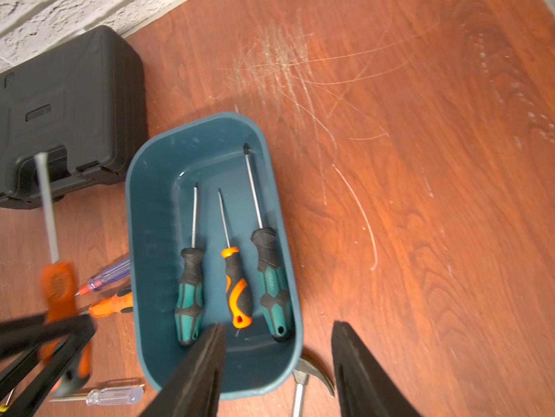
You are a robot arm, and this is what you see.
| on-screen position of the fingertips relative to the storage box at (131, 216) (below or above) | Below. |
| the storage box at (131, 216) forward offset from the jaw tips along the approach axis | 6in. |
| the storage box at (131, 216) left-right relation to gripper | Left. |
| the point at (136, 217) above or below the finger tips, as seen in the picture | Above. |
